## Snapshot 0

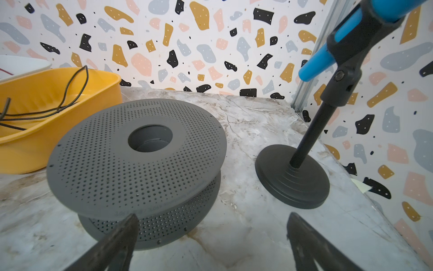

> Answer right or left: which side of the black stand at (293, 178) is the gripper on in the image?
Left
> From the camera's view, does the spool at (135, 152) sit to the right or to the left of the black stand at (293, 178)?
Left
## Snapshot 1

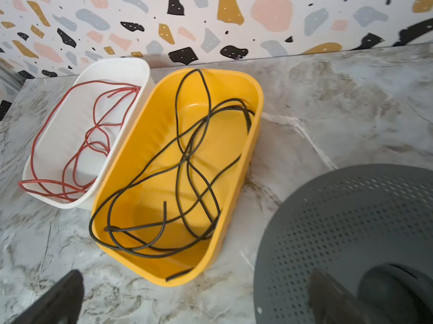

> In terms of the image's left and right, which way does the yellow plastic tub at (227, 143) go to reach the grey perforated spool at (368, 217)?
Right
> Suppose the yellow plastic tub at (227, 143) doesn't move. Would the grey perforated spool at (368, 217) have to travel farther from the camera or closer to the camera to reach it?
Farther
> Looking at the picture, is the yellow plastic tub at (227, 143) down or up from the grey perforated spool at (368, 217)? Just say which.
Up
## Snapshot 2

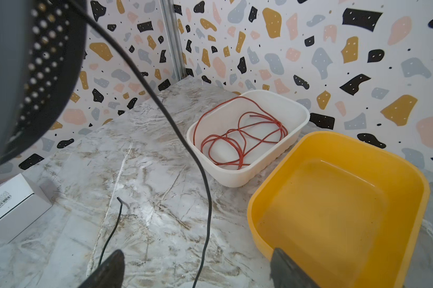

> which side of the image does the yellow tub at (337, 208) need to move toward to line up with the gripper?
Left
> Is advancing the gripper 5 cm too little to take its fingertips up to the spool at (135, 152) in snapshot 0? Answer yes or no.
Yes
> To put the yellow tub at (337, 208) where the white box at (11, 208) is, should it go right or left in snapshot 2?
Left
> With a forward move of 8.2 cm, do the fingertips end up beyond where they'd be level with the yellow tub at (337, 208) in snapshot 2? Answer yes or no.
No
